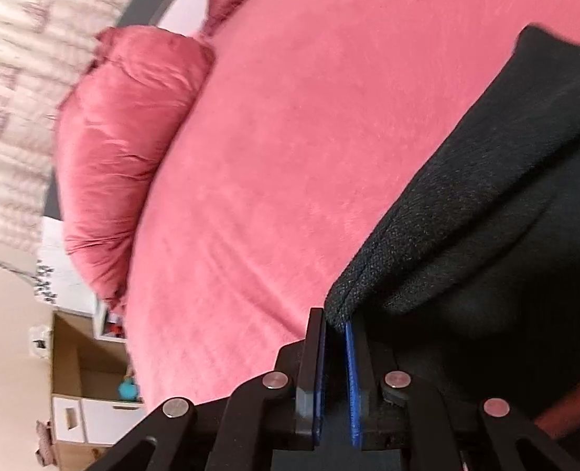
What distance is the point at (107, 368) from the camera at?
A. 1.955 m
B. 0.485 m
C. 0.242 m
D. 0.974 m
A. 1.955 m
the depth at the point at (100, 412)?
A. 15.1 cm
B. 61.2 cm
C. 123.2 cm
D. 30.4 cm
C. 123.2 cm
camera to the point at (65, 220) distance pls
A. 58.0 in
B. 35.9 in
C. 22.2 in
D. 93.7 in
B. 35.9 in
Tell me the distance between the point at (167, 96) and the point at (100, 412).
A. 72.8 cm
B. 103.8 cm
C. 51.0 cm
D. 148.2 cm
D. 148.2 cm
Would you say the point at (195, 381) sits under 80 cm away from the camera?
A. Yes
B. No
A. Yes
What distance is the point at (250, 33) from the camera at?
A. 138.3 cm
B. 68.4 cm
B. 68.4 cm
